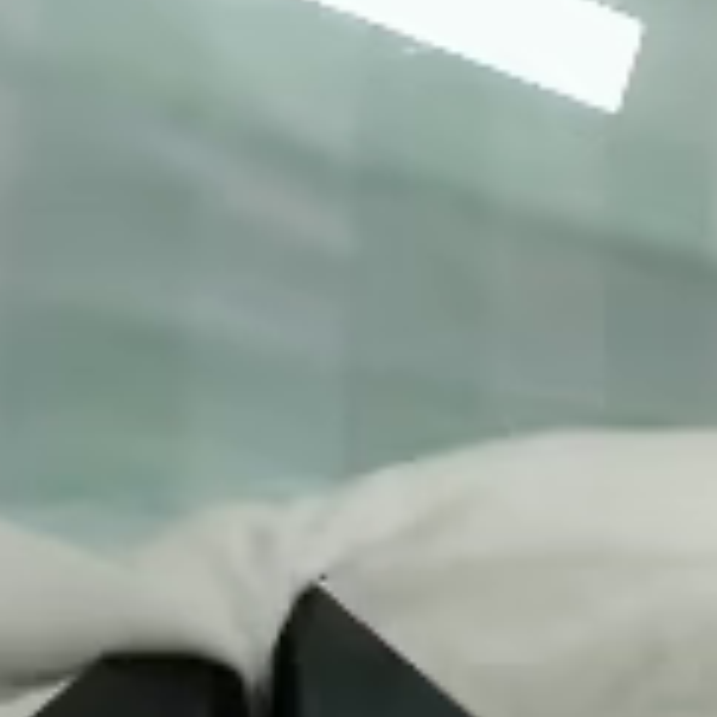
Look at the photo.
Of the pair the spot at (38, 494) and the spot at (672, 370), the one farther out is the spot at (672, 370).
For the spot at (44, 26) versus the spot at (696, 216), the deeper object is the spot at (696, 216).
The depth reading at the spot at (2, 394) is 255 mm.
